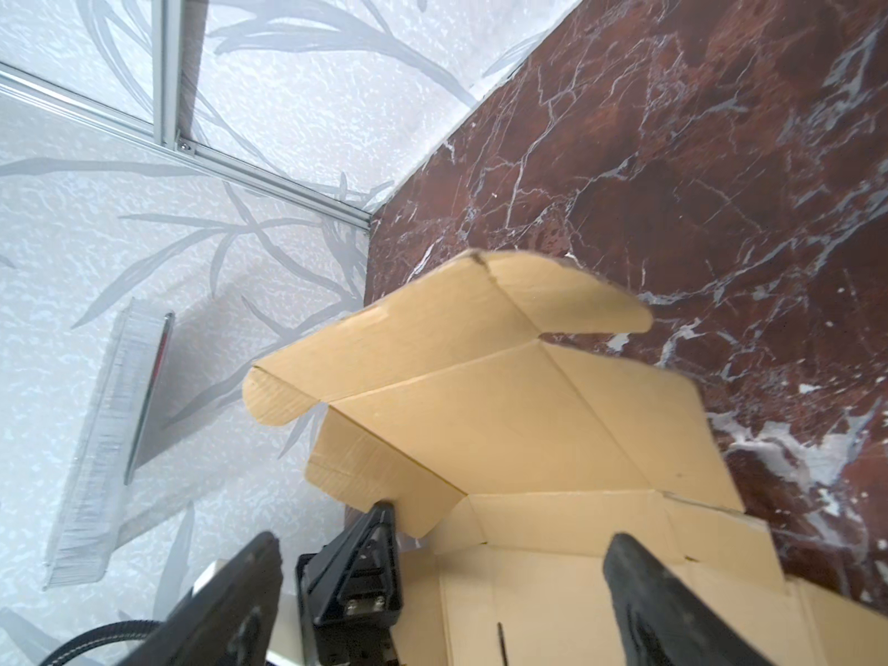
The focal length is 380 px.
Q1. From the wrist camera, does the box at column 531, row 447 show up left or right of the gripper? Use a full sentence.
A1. To reach the box at column 531, row 447, the hand has to go right.

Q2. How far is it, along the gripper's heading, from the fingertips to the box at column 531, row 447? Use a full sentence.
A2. Along where the gripper points, the separation between its tips and the box at column 531, row 447 is 101 mm.

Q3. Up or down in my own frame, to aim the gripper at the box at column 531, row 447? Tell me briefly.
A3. Move the gripper down.

